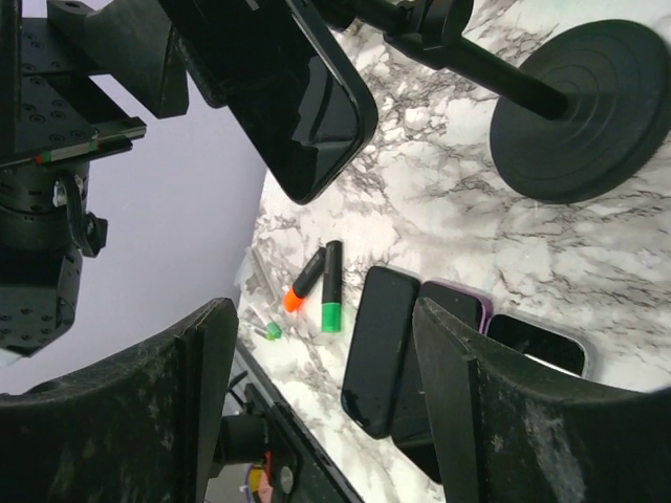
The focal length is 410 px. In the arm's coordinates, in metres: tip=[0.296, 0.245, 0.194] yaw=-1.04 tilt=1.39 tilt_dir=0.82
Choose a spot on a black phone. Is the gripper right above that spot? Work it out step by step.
Black phone: at (546, 346)
Spot straight below the gripper: (574, 342)
Error right in the image ≈ -0.017 m
Error up in the image ≈ 0.000 m
Image right, in the arm's axes = (cos(yaw), sin(yaw)) = (cos(-1.04), sin(-1.04)) = (0.506, -0.862)
Image up, in the arm's axes = (-sin(yaw), cos(yaw)) = (0.862, 0.506)
Move = error right · image right + error up · image up = -0.017 · (0.506, -0.862) + 0.000 · (0.862, 0.506) = (-0.009, 0.015) m
New position = tip + move = (0.296, 0.245) + (-0.009, 0.015) = (0.287, 0.260) m
Distance to move = √((-0.009)² + 0.015²) = 0.017 m
Lined up (within 0.02 m)? 0.017 < 0.02, so yes
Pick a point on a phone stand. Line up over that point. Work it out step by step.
Phone stand: at (581, 119)
Spot straight below the gripper: (574, 342)
Error right in the image ≈ 0.039 m
Error up in the image ≈ 0.123 m
Image right, in the arm's axes = (cos(yaw), sin(yaw)) = (cos(-1.04), sin(-1.04)) = (0.506, -0.862)
Image up, in the arm's axes = (-sin(yaw), cos(yaw)) = (0.862, 0.506)
Move = error right · image right + error up · image up = 0.039 · (0.506, -0.862) + 0.123 · (0.862, 0.506) = (0.126, 0.029) m
New position = tip + move = (0.296, 0.245) + (0.126, 0.029) = (0.422, 0.274) m
Distance to move = √(0.126² + 0.029²) = 0.129 m
Lined up before moving (within 0.02 m)? 0.129 ≥ 0.02, so no
